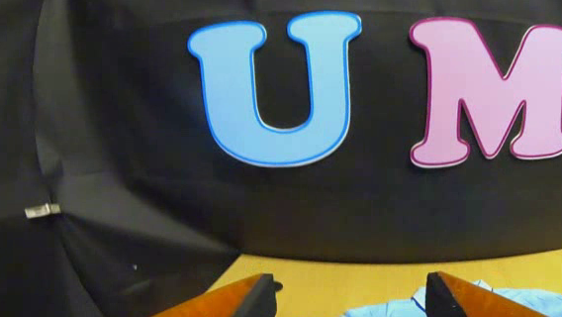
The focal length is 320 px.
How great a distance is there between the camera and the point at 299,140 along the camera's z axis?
1.960 ft

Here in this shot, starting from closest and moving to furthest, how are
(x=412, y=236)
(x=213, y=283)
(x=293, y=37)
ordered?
1. (x=293, y=37)
2. (x=412, y=236)
3. (x=213, y=283)

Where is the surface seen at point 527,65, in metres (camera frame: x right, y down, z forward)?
(0.441, -0.189, 0.422)

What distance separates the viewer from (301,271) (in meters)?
0.77

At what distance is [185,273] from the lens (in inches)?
32.09

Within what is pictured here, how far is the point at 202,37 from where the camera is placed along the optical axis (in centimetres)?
56.7

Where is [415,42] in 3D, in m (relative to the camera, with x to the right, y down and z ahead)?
(0.228, -0.232, 0.482)

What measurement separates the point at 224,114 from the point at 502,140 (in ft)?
1.79

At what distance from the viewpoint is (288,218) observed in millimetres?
708

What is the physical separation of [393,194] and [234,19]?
0.50 m

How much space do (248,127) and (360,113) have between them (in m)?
0.22

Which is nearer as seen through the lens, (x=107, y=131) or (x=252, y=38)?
(x=252, y=38)

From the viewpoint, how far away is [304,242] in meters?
0.74

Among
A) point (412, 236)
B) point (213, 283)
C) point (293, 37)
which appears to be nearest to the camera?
point (293, 37)

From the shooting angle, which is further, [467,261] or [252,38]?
[467,261]

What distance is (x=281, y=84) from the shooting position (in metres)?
0.57

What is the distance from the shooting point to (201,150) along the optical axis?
0.67m

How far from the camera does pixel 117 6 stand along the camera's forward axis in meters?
0.60

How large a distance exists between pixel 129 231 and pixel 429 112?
783mm

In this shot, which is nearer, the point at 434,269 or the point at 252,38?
the point at 252,38

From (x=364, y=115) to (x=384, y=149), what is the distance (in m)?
0.08

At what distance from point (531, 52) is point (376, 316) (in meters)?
0.66

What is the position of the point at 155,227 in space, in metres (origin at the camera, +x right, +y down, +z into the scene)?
(-0.345, 0.211, 0.795)
